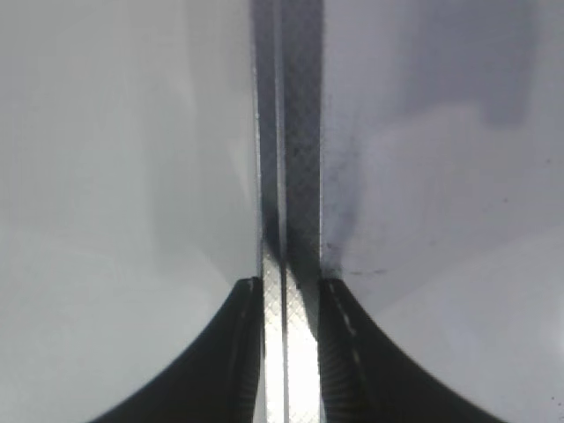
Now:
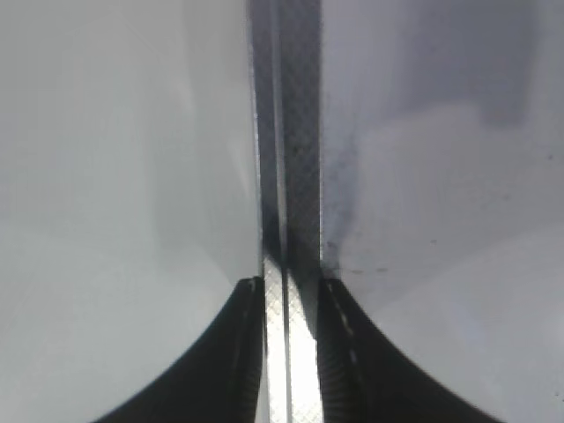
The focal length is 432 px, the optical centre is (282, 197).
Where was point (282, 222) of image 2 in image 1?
[282, 222]
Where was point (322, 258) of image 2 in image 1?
[321, 259]
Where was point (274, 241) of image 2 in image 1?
[273, 241]
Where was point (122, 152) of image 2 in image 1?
[123, 151]
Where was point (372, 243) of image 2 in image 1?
[372, 245]
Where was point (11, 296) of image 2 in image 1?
[5, 297]
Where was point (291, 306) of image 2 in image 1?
[289, 307]
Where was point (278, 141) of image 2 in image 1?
[279, 142]
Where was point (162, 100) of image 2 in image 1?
[164, 100]
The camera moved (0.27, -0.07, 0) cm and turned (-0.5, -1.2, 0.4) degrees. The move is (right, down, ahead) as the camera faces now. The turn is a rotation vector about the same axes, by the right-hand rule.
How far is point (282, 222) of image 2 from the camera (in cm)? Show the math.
Same point in image 1: (282, 222)
Lens distortion: small
Corrected for the turn = (282, 222) rotated by (0.5, 1.2, -0.4) degrees = (291, 218)
Parallax in x = 291 - 282 = 9 px, too small to triangulate
Depth by eye ≈ 11.4 cm
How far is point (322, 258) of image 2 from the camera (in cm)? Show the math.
Same point in image 1: (321, 259)
Lens distortion: small
Corrected for the turn = (321, 259) rotated by (0.5, 1.2, -0.4) degrees = (331, 255)
Parallax in x = 331 - 322 = 9 px, too small to triangulate
Depth by eye ≈ 11.8 cm
